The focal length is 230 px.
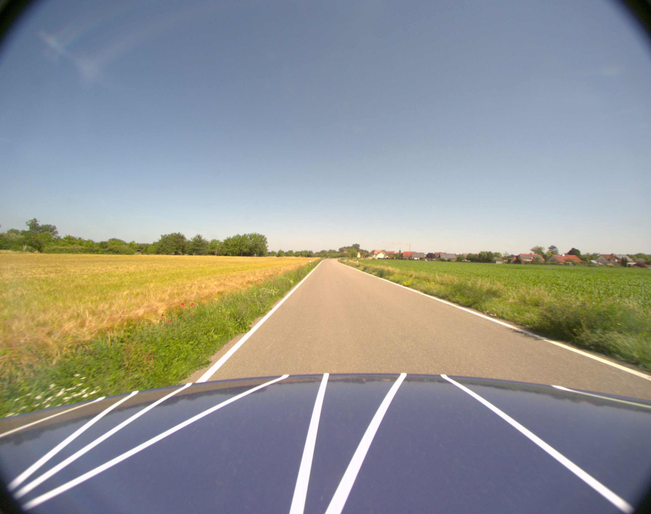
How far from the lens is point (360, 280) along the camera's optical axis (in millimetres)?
16307

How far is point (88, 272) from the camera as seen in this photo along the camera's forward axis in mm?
17102

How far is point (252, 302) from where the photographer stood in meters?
7.06

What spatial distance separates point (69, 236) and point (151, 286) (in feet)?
330

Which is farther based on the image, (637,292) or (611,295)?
(637,292)

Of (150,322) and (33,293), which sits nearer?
(150,322)

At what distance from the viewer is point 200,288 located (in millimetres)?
10204

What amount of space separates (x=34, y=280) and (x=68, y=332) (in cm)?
1296

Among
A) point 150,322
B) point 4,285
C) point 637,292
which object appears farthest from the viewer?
point 637,292

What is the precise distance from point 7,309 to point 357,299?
1052cm

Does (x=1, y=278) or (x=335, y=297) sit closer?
(x=335, y=297)

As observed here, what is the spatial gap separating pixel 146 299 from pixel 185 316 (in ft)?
11.1

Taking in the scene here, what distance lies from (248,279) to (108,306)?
263 inches

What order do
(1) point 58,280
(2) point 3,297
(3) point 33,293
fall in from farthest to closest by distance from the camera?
1. (1) point 58,280
2. (3) point 33,293
3. (2) point 3,297

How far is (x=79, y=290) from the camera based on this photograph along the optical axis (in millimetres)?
9490

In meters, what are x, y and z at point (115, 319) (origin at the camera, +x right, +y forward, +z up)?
(-4.62, 4.99, -1.32)

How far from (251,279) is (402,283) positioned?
8.60 metres

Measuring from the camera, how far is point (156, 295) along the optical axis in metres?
8.17

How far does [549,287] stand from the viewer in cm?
1930

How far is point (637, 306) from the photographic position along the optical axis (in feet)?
40.2

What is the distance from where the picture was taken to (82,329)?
4.33 meters

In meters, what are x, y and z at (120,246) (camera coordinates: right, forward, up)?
(-67.30, 74.56, 4.33)

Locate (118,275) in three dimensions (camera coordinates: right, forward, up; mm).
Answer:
(-13994, 15376, -1085)
